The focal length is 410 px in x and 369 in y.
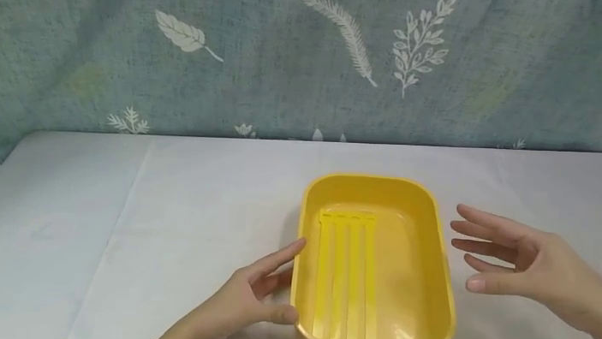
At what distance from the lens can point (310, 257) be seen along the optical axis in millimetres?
518

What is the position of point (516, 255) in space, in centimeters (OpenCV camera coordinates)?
(19.9, 8.8, 38.2)

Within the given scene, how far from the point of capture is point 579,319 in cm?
31.6

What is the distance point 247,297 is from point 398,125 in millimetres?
402

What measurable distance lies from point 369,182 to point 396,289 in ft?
0.49

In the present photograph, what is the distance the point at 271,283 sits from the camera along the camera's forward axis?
46.8cm

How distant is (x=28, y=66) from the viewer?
54.3 centimetres

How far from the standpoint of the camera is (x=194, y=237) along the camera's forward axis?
0.54 m

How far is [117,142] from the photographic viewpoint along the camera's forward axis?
0.67 metres

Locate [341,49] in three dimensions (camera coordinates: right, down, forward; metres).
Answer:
(0.056, -0.185, 0.584)

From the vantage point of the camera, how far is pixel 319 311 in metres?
0.47

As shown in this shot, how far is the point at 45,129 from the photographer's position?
687 mm

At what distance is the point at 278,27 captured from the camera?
53.4 centimetres

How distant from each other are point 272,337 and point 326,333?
2.34 inches

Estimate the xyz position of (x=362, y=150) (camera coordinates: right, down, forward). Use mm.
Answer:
(102, -35, 683)

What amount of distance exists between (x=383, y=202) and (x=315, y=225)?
9.6 cm

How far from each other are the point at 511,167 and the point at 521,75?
154mm

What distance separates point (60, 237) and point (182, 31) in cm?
34.5
